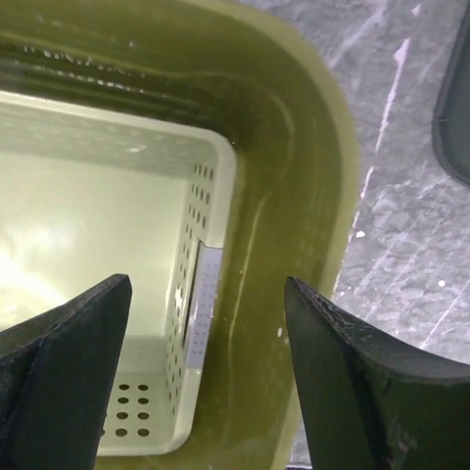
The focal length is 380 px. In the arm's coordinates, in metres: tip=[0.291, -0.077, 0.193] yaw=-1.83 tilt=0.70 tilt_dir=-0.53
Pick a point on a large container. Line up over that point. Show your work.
Large container: pixel (258, 82)
Spot straight below the gripper: (194, 239)
Error right in the picture ≈ 0.031 m
Error up in the picture ≈ 0.087 m
Picture right, in the arm's axes = (cos(yaw), sin(yaw)) = (cos(-1.83), sin(-1.83)) = (-0.256, -0.967)
Picture up, in the arm's axes = (-sin(yaw), cos(yaw)) = (0.967, -0.256)
Move = error right · picture right + error up · picture up = 0.031 · (-0.256, -0.967) + 0.087 · (0.967, -0.256) = (0.076, -0.052) m
New position = tip + move = (0.291, -0.077) + (0.076, -0.052) = (0.367, -0.129) m
Distance to move = √(0.076² + (-0.052)²) = 0.092 m
Lined up before the move (within 0.02 m)? 0.092 ≥ 0.02, so no
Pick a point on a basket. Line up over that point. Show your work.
Basket: pixel (41, 198)
Spot straight below the gripper: (194, 239)
Error right in the picture ≈ -0.102 m
Error up in the picture ≈ 0.022 m
Picture right, in the arm's axes = (cos(yaw), sin(yaw)) = (cos(-1.83), sin(-1.83)) = (-0.256, -0.967)
Picture up, in the arm's axes = (-sin(yaw), cos(yaw)) = (0.967, -0.256)
Move = error right · picture right + error up · picture up = -0.102 · (-0.256, -0.967) + 0.022 · (0.967, -0.256) = (0.047, 0.093) m
New position = tip + move = (0.291, -0.077) + (0.047, 0.093) = (0.338, 0.016) m
Distance to move = √(0.047² + 0.093²) = 0.104 m
Lined up before the move (within 0.02 m)? 0.104 ≥ 0.02, so no
